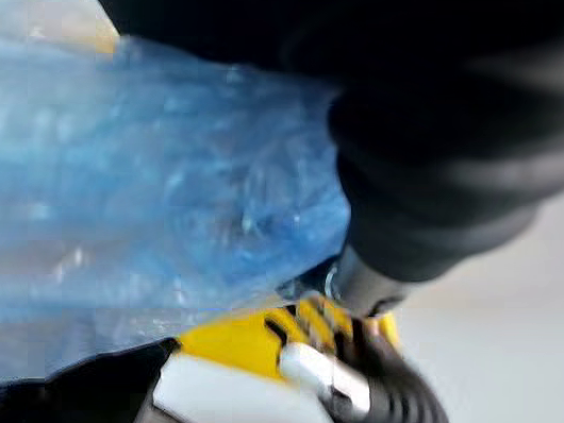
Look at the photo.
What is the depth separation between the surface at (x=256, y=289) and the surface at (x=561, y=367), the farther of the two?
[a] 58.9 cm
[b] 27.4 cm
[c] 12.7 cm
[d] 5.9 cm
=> [b] 27.4 cm
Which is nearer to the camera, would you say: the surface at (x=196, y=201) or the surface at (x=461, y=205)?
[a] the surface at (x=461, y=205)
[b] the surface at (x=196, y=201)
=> [a] the surface at (x=461, y=205)
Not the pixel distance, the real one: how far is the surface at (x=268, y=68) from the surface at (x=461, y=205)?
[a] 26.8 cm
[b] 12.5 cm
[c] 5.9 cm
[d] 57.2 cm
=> [c] 5.9 cm
